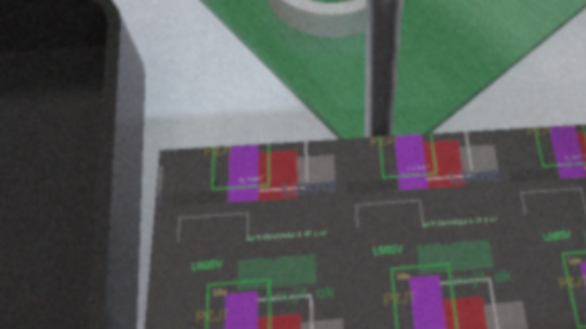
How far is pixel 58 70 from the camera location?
480mm

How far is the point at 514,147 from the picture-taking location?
355 mm

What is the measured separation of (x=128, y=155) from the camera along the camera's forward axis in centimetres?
41.7

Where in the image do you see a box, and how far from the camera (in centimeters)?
[389,270], 33.2 centimeters

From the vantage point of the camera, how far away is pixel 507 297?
0.320m

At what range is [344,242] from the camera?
1.118 feet
